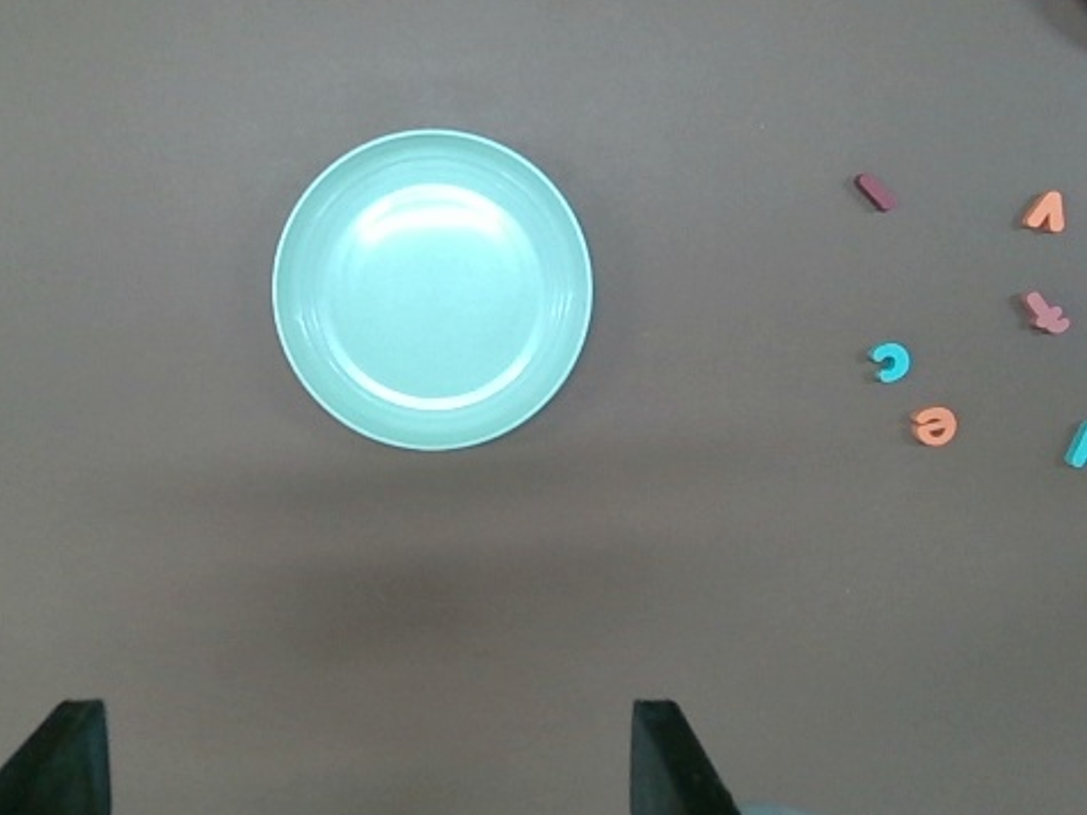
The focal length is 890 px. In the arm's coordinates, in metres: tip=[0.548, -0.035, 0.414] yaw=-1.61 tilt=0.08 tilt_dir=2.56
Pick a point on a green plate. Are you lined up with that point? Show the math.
Green plate: pixel (433, 282)
Spot straight below the gripper: (439, 379)
Error right in the image ≈ -0.002 m
Error up in the image ≈ 0.062 m
Image right, in the arm's axes = (cos(yaw), sin(yaw)) = (cos(-1.61), sin(-1.61)) = (-0.039, -0.999)
Image up, in the arm's axes = (-sin(yaw), cos(yaw)) = (0.999, -0.039)
Move = error right * image right + error up * image up = -0.002 * (-0.039, -0.999) + 0.062 * (0.999, -0.039) = (0.062, 0.000) m
Target = tip + move = (0.548, -0.035) + (0.062, 0.000) = (0.610, -0.035) m
Distance to move = sqrt(0.062^2 + 0.000^2) = 0.062 m
Lined up (within 0.02 m)? 0.062 >= 0.02, so no
